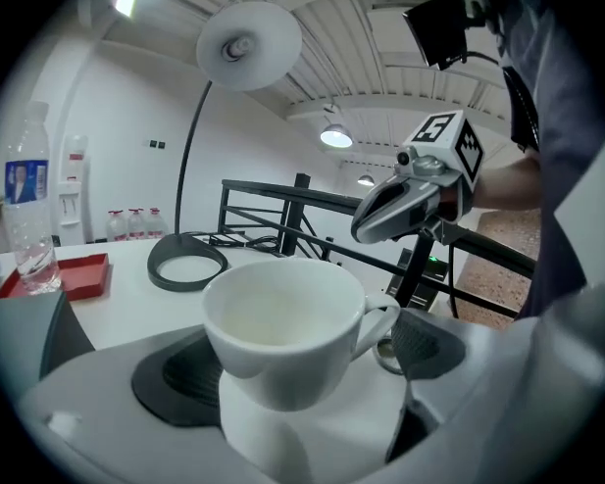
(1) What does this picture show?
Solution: It shows a wide-angle view of a white cup between the jaws of a gripper at a white table, with a person and a second gripper device on the right.
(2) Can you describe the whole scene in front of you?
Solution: A white cup with a handle is right in front of my gripper, above a white table that also holds a lamp with a black ring-shaped base, a red tray and a clear plastic bottle. On the right, a person's arm is next to another gripper device with black-and-white markers on it. Behind them are black railings, a white wall with several large bottles near it, and a ceiling with hanging lights.
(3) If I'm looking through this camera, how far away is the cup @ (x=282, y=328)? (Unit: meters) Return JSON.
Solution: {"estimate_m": 0.12}
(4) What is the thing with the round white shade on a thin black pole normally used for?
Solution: It is a lamp, used for giving light.
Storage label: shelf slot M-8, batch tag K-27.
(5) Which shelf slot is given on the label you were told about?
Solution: Slot M-8
